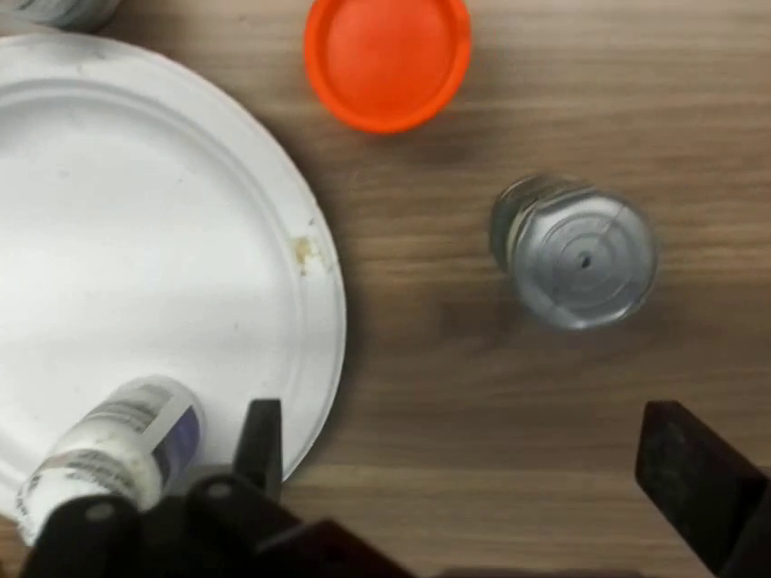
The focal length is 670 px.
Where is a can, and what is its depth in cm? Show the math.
Position in the image: (574, 247)
Opposite edges: (540, 320), (598, 190)
Apparent span = √((598 - 540)² + (320 - 190)²) = 142 px
True span ≈ 4.3 cm
Depth = focal length × true span / apparent span = 670 × 4.3 / 142 = 20.3 cm
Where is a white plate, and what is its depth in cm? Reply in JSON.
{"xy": [85, 244], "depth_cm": 28.8}
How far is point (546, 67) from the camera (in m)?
0.249
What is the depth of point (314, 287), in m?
0.264
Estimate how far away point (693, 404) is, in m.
0.282
